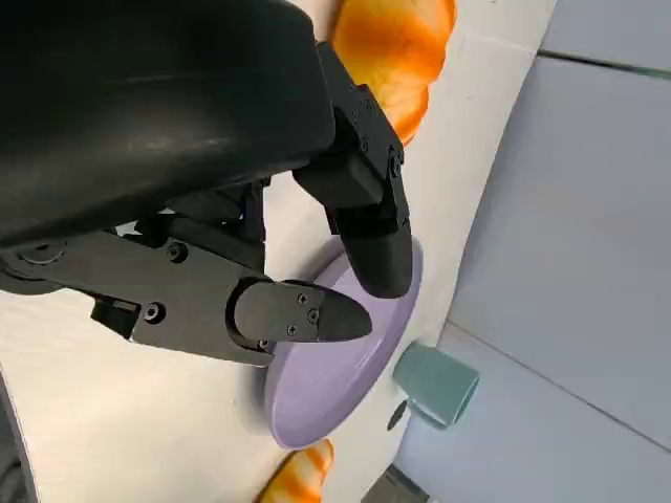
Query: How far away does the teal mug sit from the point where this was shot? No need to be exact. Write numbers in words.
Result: Fifty centimetres
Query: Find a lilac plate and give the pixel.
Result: (336, 367)
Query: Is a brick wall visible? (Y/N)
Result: N
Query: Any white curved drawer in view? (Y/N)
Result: N
